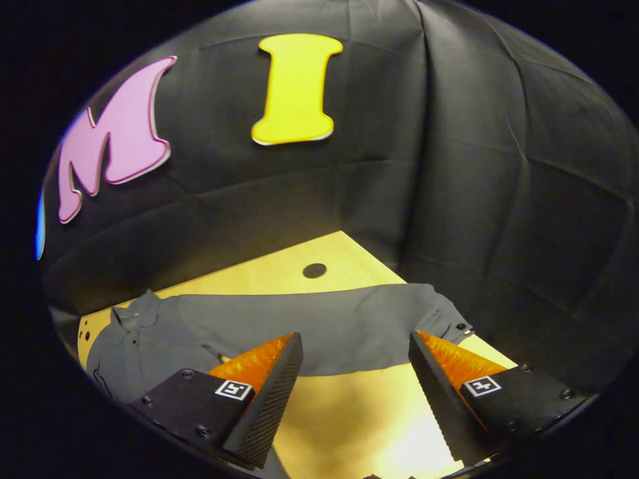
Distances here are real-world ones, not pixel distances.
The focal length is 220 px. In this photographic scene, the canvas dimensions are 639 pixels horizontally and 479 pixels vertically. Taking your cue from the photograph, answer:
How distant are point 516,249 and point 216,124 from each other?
0.788m

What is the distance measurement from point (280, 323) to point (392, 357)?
18.7 cm

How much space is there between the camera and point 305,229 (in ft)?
1.733

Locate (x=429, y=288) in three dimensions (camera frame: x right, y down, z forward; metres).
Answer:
(0.182, 0.093, 0.314)

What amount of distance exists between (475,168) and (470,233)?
21.1 cm

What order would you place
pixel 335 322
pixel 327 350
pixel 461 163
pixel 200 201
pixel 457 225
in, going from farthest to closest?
pixel 457 225, pixel 461 163, pixel 200 201, pixel 335 322, pixel 327 350

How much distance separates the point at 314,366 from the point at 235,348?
123 mm

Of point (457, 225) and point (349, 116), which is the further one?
point (457, 225)

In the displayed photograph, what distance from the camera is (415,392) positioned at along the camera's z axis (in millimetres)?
174

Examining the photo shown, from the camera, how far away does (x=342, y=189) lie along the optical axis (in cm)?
49.9

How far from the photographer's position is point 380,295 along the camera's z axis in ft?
1.141

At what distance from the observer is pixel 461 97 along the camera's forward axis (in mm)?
343

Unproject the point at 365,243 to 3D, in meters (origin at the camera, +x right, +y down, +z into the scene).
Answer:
(0.138, 0.015, 0.639)

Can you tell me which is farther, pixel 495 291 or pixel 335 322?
pixel 495 291

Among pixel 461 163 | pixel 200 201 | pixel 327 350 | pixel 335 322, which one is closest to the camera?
pixel 327 350

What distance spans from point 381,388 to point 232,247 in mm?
429

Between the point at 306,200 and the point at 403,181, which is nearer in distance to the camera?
the point at 306,200

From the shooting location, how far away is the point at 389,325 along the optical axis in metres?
0.288

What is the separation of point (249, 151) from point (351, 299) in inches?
14.38

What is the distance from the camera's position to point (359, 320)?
0.313 metres

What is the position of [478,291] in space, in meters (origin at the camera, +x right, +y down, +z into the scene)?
(0.490, 0.183, 0.511)

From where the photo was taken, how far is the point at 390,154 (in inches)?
19.48

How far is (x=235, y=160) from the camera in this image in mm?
362
